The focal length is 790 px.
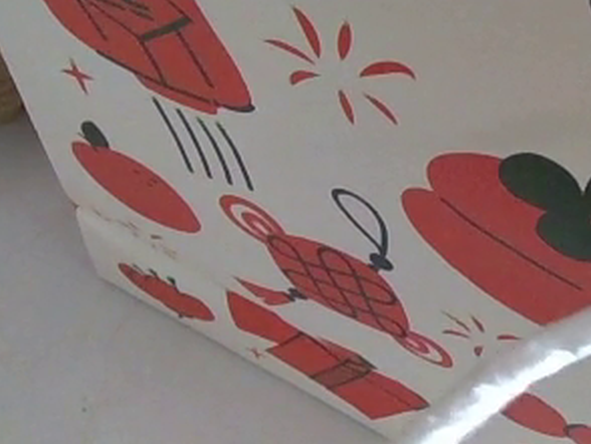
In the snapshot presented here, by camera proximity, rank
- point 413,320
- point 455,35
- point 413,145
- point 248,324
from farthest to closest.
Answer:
point 248,324 → point 413,320 → point 413,145 → point 455,35

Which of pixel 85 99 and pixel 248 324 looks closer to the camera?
pixel 85 99

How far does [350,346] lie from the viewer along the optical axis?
22.0 centimetres

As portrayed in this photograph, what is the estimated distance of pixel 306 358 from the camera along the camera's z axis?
255mm

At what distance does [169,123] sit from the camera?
0.17 m

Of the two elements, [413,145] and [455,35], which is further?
[413,145]

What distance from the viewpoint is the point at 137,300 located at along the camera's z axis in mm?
310

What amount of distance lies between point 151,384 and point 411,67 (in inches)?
8.51

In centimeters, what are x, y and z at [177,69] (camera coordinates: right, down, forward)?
(-2.1, -2.8, 15.1)

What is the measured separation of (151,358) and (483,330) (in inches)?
6.66

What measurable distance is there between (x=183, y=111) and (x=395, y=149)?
0.05 metres

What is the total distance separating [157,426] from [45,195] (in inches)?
3.94

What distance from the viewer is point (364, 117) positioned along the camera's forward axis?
0.413 feet

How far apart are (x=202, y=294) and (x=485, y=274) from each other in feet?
0.43

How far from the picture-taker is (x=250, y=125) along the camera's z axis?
151mm

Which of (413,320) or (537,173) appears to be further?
(413,320)

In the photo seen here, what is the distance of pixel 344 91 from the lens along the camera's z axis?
0.406ft

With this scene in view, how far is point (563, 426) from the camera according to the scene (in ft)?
0.61

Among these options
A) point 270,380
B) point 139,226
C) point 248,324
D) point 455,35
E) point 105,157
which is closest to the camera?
point 455,35

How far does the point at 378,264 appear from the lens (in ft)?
0.54

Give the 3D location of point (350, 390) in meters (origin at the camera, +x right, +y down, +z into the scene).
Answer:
(0.018, 0.055, 0.258)

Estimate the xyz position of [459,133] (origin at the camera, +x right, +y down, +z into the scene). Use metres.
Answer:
(0.024, -0.013, 0.115)

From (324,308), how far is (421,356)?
28 mm
